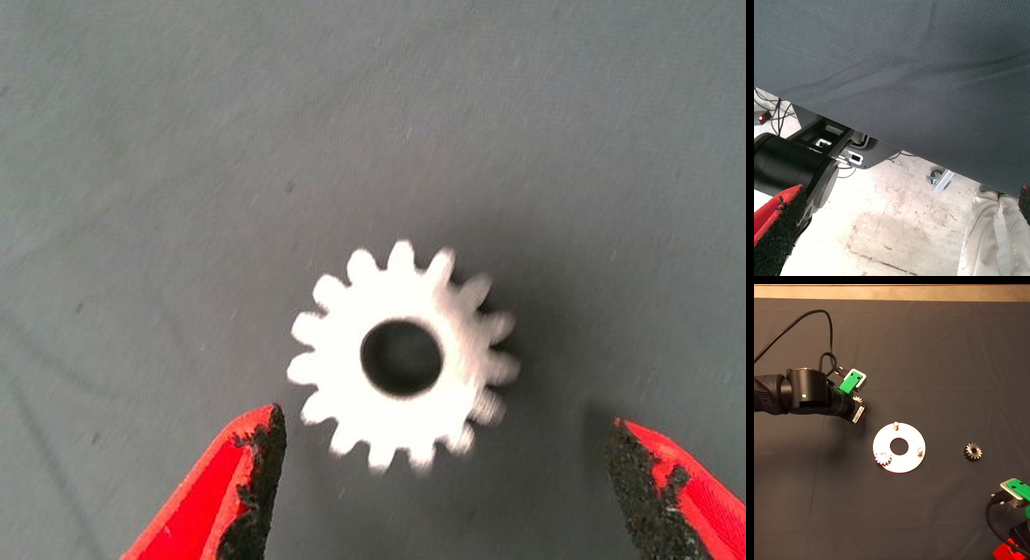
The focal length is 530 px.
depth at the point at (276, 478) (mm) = 91
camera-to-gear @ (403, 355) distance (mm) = 116
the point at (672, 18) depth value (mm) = 113
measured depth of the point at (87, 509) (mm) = 126
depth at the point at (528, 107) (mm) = 117
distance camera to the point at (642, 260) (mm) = 111
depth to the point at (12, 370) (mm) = 130
